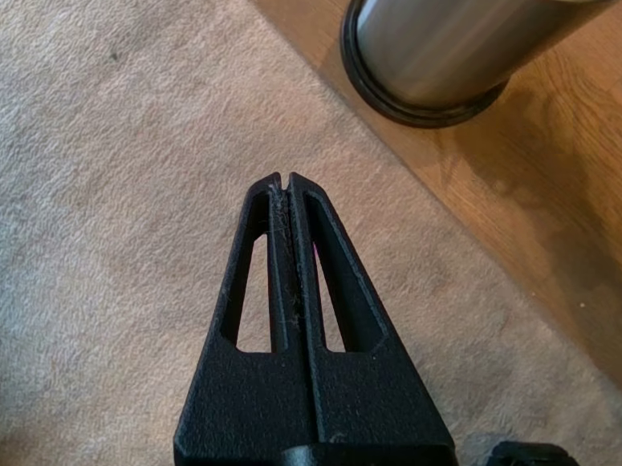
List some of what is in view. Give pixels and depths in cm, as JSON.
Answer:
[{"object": "trash bin", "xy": [449, 20], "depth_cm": 49.9}]

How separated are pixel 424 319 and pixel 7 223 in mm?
546

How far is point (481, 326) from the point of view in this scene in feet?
2.32

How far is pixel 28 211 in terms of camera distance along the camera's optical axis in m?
0.63

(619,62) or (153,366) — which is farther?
(619,62)

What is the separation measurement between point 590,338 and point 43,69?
2.598 ft

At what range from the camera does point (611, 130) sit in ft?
2.48

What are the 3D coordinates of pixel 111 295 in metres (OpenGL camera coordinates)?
(-0.252, -0.080, -0.635)

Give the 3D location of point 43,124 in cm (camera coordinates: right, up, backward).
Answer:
(-34.7, 14.0, -63.7)

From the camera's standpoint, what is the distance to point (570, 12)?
0.44 metres

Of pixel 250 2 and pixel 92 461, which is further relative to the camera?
pixel 250 2

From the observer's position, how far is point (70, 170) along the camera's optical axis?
2.093 ft

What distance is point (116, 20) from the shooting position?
0.66 meters

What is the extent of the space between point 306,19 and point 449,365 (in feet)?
1.61

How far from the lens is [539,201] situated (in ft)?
2.41

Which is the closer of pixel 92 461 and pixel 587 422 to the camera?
pixel 92 461

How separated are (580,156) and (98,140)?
2.092ft

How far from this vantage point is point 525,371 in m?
0.71
